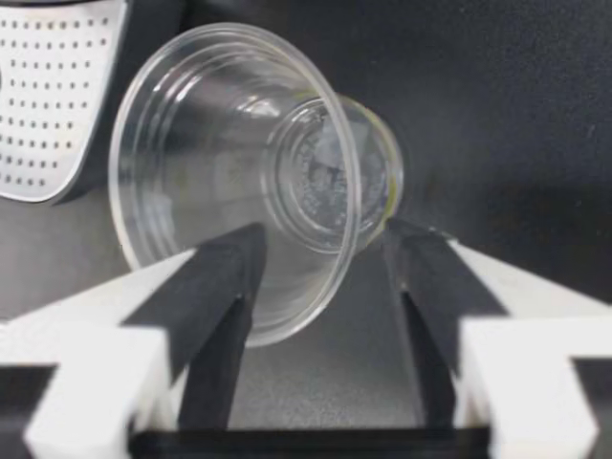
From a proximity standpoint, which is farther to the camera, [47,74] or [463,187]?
[47,74]

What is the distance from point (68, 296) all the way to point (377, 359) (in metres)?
0.188

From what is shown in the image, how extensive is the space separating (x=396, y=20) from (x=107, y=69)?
0.123 meters

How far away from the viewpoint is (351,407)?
0.244 m

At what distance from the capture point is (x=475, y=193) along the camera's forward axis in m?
0.209

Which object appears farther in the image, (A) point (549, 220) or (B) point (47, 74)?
(B) point (47, 74)

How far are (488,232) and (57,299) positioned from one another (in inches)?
9.60

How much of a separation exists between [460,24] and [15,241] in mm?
279

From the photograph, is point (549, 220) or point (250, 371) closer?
point (549, 220)

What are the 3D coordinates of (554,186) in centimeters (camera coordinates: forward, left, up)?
(19.5, -8.0, 1.6)

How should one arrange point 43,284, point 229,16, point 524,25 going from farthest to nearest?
point 43,284 > point 229,16 > point 524,25

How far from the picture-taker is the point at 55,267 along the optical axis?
0.339 metres

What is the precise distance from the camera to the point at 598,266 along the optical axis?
190 mm

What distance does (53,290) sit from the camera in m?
0.343

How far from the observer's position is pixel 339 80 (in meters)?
0.231

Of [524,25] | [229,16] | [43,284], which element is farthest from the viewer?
[43,284]

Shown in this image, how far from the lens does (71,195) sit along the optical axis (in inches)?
11.45

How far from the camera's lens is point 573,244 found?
0.193 m

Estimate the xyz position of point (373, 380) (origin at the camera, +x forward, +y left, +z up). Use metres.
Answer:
(0.238, -0.027, -0.055)

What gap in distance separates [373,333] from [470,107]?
0.299 feet

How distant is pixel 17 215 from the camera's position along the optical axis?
1.161ft

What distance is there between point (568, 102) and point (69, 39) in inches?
8.13

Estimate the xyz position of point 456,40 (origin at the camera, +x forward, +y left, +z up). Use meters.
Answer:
(0.206, -0.052, 0.067)
